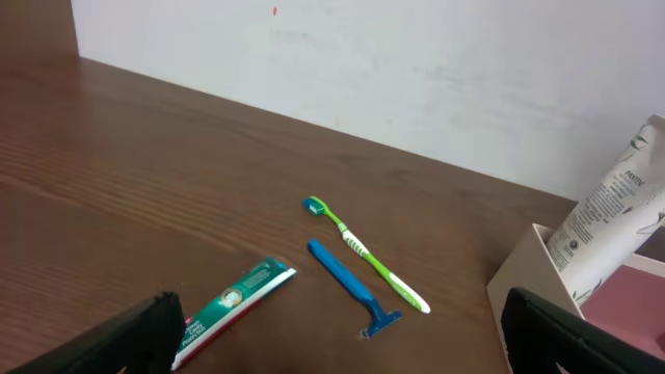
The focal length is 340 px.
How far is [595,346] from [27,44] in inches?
30.12

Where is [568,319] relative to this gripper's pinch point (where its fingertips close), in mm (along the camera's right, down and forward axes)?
(52, -5, -23)

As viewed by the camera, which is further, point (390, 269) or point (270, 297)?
point (390, 269)

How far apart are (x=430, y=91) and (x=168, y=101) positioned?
1.427ft

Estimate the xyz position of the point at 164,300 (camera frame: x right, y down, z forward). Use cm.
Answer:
(-4.4, 2.9, 8.7)

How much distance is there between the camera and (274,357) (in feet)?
0.809

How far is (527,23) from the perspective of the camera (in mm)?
486

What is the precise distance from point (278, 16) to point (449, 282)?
46.4 centimetres

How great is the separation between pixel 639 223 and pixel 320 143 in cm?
41.4

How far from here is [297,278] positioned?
0.313 meters

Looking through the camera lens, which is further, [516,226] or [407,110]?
[407,110]

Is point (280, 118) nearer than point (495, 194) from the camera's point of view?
No

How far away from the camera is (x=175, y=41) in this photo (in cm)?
57.9

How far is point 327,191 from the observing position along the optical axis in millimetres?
446

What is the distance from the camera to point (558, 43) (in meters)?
0.493

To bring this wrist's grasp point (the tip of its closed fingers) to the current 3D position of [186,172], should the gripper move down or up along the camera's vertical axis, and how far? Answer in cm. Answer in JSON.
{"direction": "up", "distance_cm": 5.2}

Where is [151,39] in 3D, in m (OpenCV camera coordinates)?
(-0.322, -0.259, 0.584)

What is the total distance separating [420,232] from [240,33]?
0.430 metres

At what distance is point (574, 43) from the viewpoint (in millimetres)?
490

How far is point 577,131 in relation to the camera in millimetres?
554

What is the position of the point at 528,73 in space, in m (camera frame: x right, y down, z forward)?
(0.300, -0.178, 0.520)

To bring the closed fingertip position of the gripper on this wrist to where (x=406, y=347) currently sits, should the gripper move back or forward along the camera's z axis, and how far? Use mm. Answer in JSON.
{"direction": "forward", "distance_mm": 185}

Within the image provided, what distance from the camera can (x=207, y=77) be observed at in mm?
604

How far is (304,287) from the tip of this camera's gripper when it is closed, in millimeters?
221

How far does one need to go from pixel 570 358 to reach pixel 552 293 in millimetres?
244

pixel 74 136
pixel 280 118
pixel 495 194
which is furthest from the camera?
pixel 280 118

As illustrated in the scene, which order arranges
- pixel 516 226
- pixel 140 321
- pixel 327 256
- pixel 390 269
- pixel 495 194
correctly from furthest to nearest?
pixel 495 194
pixel 516 226
pixel 390 269
pixel 327 256
pixel 140 321
